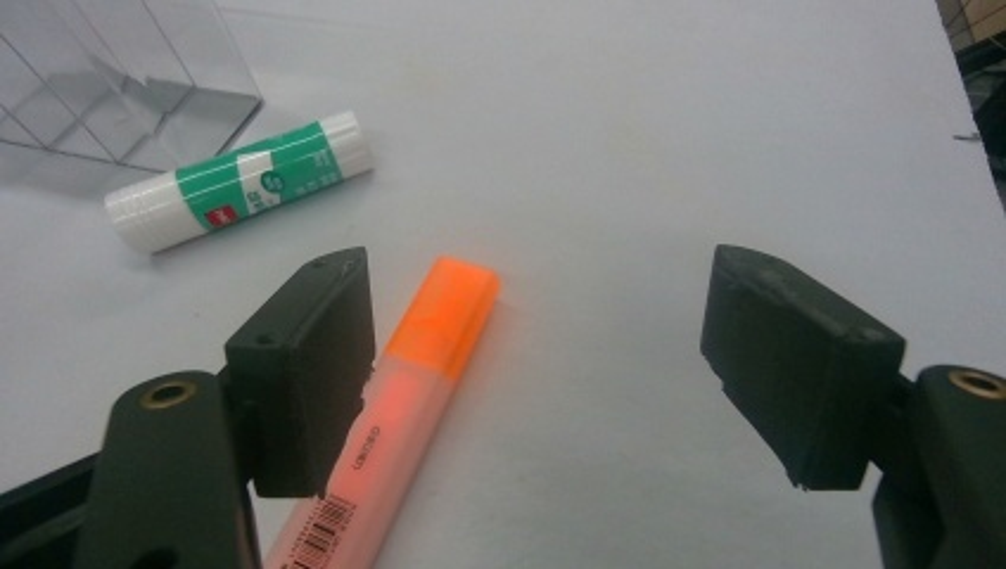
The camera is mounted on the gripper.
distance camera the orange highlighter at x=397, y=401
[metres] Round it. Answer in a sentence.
Relative to the camera, the orange highlighter at x=397, y=401 sits at a depth of 0.15 m.
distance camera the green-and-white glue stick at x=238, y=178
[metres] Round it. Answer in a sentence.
Relative to the camera, the green-and-white glue stick at x=238, y=178 sits at a depth of 0.19 m.
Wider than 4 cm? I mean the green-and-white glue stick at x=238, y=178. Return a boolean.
false
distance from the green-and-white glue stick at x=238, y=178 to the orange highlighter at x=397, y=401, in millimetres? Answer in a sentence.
The distance from the green-and-white glue stick at x=238, y=178 to the orange highlighter at x=397, y=401 is 111 mm.
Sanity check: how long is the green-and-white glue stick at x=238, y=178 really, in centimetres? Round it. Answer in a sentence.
At full length, the green-and-white glue stick at x=238, y=178 measures close to 10 cm.
